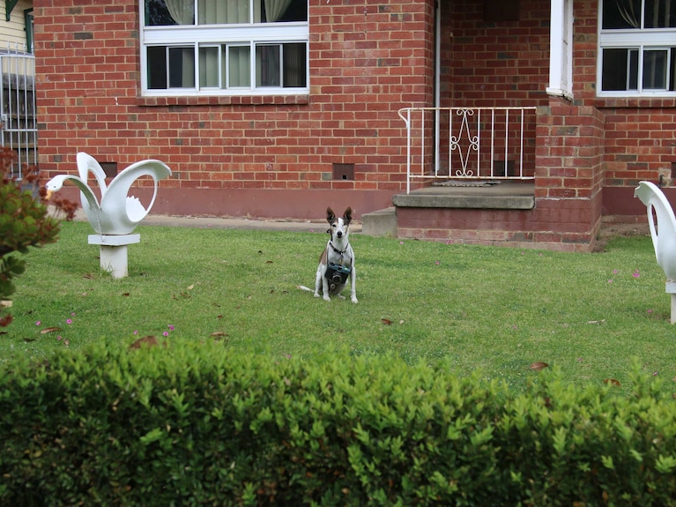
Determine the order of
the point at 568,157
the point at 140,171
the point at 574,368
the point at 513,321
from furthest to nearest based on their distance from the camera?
the point at 568,157, the point at 140,171, the point at 513,321, the point at 574,368

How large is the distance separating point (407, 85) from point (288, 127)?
1.81m

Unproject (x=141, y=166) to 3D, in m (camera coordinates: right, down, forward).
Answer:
(-1.78, -0.79, 8.77)

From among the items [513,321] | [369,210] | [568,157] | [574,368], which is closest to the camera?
[574,368]

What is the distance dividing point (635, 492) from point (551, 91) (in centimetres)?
833

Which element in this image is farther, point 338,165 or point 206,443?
point 338,165

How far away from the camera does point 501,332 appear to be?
6899mm

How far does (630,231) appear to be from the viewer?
13.4m

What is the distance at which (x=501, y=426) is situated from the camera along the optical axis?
3.45 meters

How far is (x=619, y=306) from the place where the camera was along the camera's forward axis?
7904 mm

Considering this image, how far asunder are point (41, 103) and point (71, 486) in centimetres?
1149

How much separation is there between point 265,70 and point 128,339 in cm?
993

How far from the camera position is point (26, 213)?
3.61 metres

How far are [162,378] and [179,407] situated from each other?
198 mm

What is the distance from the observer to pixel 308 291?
836 centimetres

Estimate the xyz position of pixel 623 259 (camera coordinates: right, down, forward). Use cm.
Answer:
(315, 7, 1062)

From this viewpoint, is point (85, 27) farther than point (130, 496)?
Yes

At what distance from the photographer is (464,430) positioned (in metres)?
3.48

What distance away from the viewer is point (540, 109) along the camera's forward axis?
36.9 ft

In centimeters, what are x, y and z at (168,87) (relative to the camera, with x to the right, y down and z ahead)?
(-248, -242, 1419)

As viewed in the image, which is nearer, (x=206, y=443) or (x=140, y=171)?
(x=206, y=443)

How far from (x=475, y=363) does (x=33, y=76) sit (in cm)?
1808

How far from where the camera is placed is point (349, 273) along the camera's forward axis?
26.0 feet
